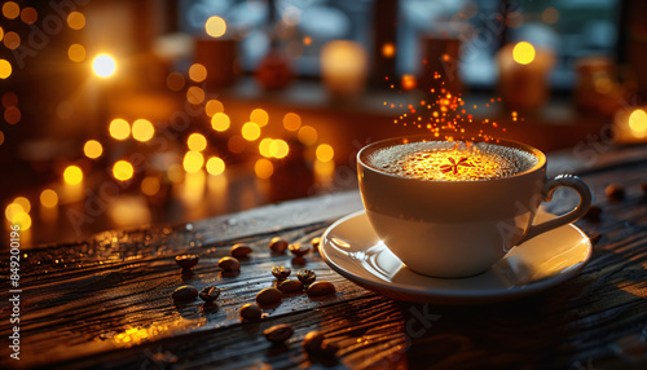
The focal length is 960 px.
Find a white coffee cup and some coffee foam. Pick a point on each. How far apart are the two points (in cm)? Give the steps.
White coffee cup: pixel (458, 214), depth ≈ 48.1 cm
Coffee foam: pixel (452, 161), depth ≈ 51.9 cm
Gap in the image plane ≈ 2.8 cm
Depth gap = 51.9 - 48.1 = 3.8 cm
Distance = √(gap in the image plane² + depth gap²) = √(2.8² + 3.8²) = 4.7 cm
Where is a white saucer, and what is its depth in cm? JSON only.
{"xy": [483, 287], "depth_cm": 49.0}
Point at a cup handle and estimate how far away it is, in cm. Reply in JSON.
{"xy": [567, 216], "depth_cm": 51.1}
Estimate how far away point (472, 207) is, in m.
0.480
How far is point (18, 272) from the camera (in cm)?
54.7
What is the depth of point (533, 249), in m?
0.528
